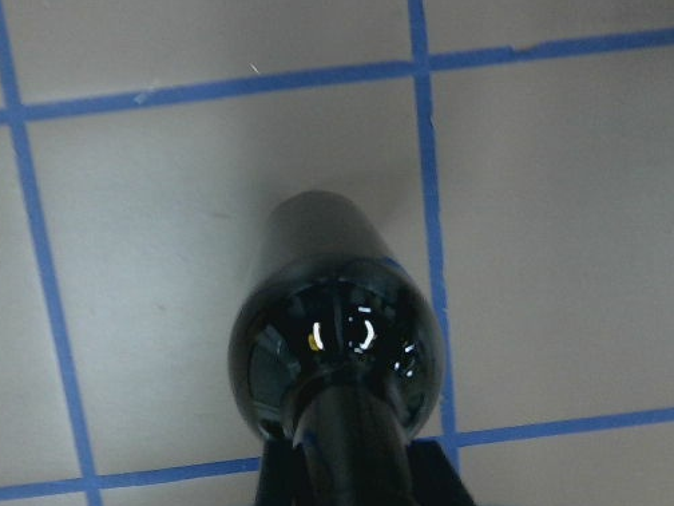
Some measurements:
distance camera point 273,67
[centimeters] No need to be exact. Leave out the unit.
36

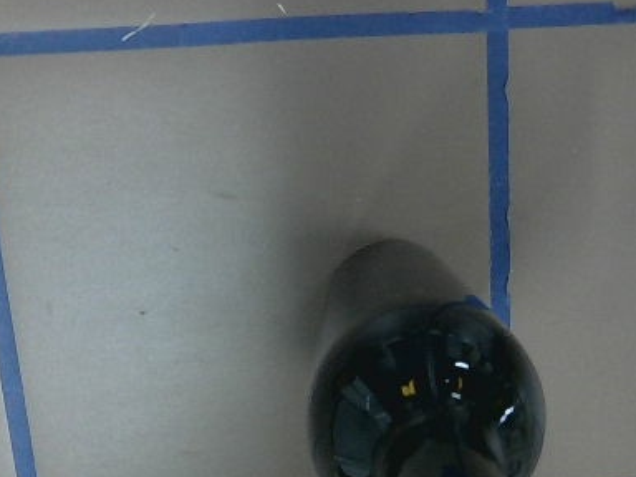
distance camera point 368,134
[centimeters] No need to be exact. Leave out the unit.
36

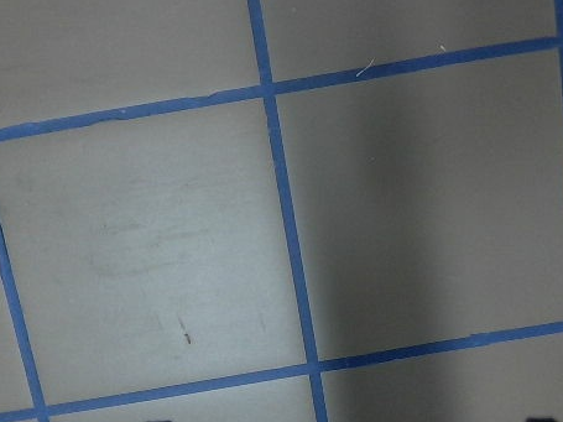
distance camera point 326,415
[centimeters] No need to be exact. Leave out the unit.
50

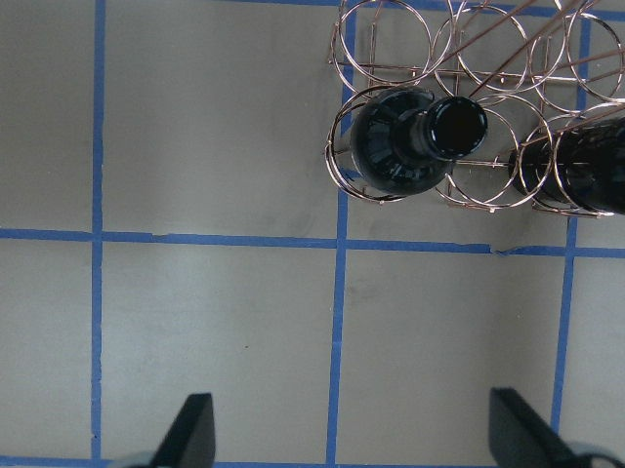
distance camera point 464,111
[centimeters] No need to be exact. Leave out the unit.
20

